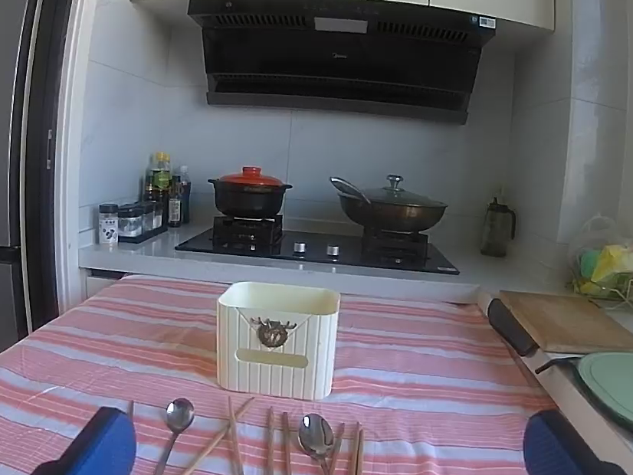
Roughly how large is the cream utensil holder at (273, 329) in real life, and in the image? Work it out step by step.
Physical size ≈ 15.6 cm
Opposite edges: (217, 334), (334, 346)
Size in the image = sqrt((334 - 217)^2 + (346 - 334)^2) = 118 px
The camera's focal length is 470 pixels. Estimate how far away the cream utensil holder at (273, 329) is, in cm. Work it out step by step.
Depth = focal length * physical size / size in the image = 470 * 15.6 / 118 = 62.1 cm
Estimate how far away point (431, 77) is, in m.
1.393
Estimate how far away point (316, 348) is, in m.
0.604
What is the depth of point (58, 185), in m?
1.015
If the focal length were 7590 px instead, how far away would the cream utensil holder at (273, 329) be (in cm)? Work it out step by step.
Depth = focal length * physical size / size in the image = 7590 * 15.6 / 118 = 1003.4 cm
